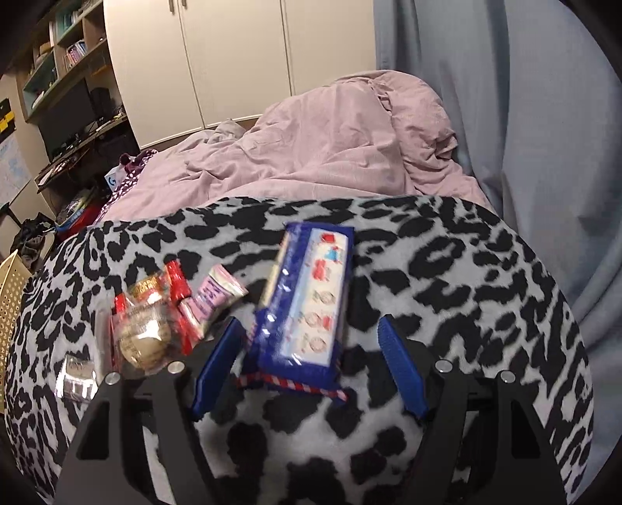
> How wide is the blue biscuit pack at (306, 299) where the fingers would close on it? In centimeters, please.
My estimate is 4.5 cm.
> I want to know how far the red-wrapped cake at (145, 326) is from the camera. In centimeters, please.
That's 11.5 cm.
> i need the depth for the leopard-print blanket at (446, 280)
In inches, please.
The leopard-print blanket at (446, 280) sits about 5.9 in away.
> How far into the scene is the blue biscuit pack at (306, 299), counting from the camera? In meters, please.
0.118 m from the camera.
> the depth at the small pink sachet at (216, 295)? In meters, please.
Roughly 0.140 m.
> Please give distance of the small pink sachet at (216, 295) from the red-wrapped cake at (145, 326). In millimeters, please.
Somewhere around 52 mm.
